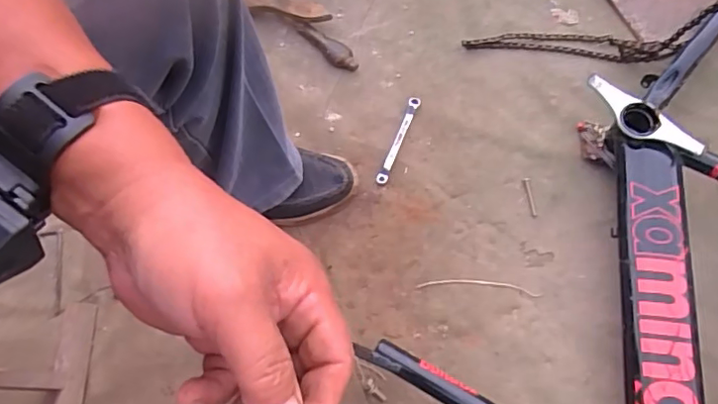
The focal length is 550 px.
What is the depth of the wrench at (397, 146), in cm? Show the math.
Edge pixels: (416, 97), (379, 186)
True span parallel to the image plane ≈ 13.5 cm
Span in pixels = √((416 - 379)² + (186 - 97)²) = 96 px
Distance = focal length · true span / span in pixels = 550 · 13.5 / 96 = 77.3 cm
